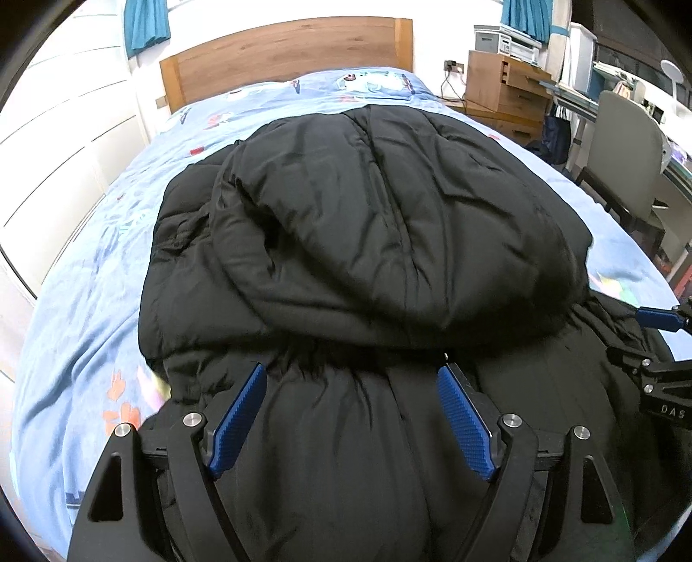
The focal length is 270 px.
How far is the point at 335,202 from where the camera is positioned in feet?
0.474

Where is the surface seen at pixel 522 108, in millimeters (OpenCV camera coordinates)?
(1125, -1213, 1134)

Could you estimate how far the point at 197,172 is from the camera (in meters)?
0.243

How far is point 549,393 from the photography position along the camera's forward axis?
0.426 feet

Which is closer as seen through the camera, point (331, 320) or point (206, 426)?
point (206, 426)

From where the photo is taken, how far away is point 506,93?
1069 mm

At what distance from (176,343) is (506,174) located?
25.6 cm

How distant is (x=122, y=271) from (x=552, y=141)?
201.4cm

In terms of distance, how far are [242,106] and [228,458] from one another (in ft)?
3.922

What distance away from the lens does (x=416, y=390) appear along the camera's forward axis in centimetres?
15.1

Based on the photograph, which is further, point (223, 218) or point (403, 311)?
point (223, 218)

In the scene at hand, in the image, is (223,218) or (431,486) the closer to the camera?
(431,486)

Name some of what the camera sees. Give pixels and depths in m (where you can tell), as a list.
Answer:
- wooden nightstand (502, 86)
- wooden headboard (282, 55)
- light blue patterned sheet (86, 302)
- grey chair (626, 151)
- large black puffy jacket (368, 224): 0.136 m

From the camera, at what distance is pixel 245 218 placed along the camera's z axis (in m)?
0.165

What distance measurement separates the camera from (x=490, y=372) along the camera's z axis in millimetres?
151

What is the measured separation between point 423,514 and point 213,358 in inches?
6.67

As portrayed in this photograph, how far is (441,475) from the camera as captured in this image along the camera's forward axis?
11.5cm

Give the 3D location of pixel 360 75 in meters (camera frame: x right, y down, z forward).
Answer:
(0.050, -1.061, 0.966)
